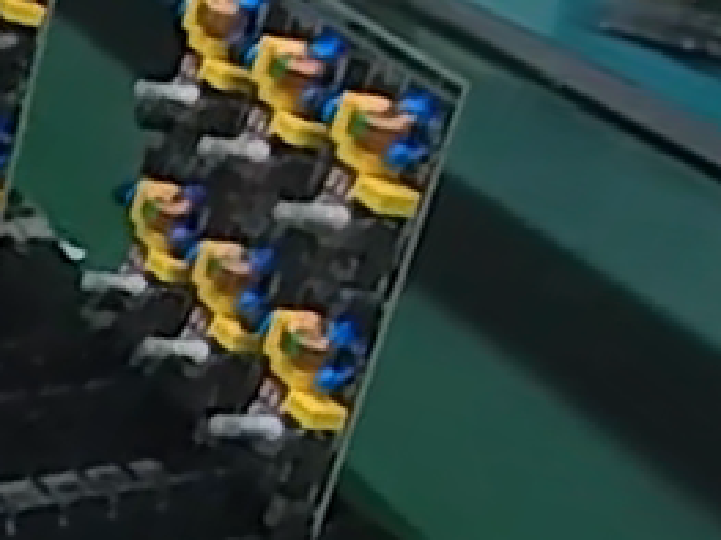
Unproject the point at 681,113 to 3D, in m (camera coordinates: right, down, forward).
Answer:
(0.185, -0.090, 1.069)

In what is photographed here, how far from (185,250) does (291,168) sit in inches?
2.33

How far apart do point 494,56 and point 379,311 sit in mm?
682

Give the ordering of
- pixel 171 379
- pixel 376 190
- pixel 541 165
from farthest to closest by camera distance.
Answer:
pixel 541 165 > pixel 171 379 > pixel 376 190

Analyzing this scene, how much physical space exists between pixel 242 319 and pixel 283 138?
0.05m

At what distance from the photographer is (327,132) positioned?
19.51 inches

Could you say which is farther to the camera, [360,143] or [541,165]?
[541,165]

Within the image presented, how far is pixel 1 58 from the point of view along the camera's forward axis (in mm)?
599

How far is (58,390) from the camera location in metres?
0.55

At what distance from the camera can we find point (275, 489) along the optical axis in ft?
1.67

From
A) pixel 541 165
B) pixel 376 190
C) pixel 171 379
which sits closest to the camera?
pixel 376 190

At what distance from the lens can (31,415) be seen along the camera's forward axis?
1.809ft

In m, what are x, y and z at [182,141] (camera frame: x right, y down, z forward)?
(-0.057, -0.041, 0.581)

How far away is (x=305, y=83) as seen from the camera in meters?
0.50

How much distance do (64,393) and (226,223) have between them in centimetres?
7.3

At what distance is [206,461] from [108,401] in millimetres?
51

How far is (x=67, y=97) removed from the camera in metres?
1.00

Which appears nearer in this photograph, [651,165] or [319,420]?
[319,420]

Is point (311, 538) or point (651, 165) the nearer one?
point (311, 538)

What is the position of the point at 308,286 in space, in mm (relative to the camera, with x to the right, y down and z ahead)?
(-14, 5, 503)

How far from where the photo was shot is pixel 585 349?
743mm

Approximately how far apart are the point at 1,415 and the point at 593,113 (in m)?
0.59

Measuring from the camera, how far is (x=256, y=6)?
20.97 inches
